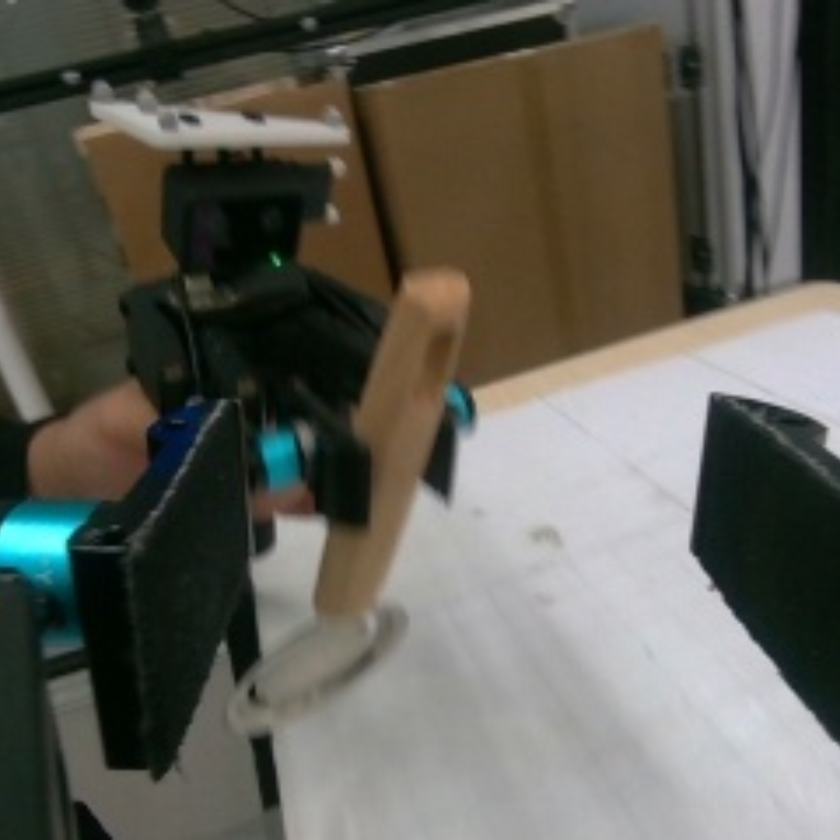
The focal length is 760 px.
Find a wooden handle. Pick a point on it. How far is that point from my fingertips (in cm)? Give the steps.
Where the fingertips would meet: pixel (455, 463), depth ≈ 11.2 cm
Wooden handle: pixel (404, 400), depth ≈ 16.6 cm
Forward = object depth - fingertip depth = 16.6 - 11.2 = 5.4 cm
Right of the fingertips ≈ -0.7 cm
Down from the fingertips ≈ -1.0 cm
Total distance = √(forward² + right² + down²) = √(5.4² + (-0.7)² + (-1.0)²) = 5.5 cm
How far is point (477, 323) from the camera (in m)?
2.006
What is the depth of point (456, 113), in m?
1.829
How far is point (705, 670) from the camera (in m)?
0.323
